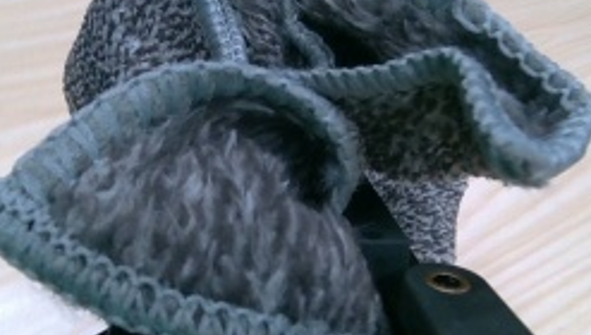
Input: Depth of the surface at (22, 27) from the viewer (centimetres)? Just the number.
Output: 28.6
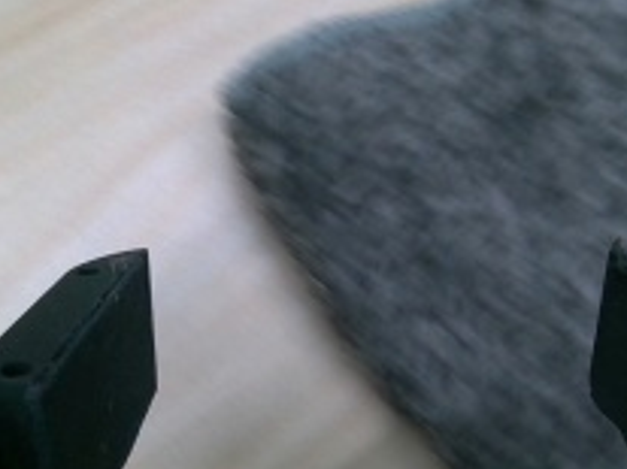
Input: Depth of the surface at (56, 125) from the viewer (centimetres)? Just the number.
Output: 15.4
